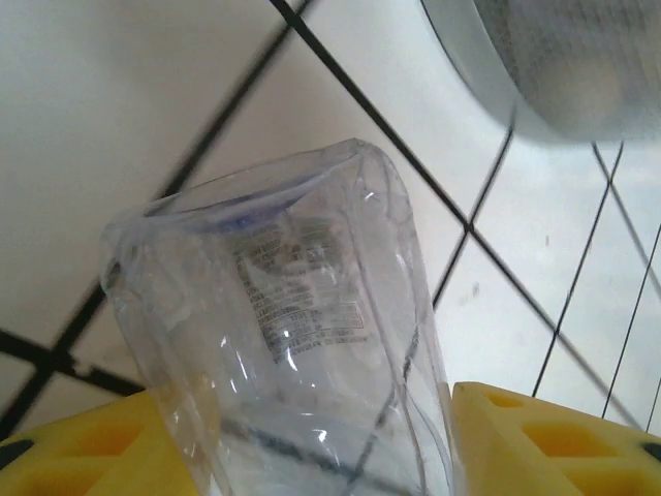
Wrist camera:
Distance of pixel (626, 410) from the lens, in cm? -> ~29.1 centimeters
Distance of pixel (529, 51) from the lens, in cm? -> ~12.4 centimeters
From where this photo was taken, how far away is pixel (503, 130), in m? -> ~0.171 meters
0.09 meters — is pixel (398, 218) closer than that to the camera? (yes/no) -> no
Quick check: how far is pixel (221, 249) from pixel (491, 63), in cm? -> ~10.6 centimeters
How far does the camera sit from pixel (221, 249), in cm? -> ~11.5 centimeters
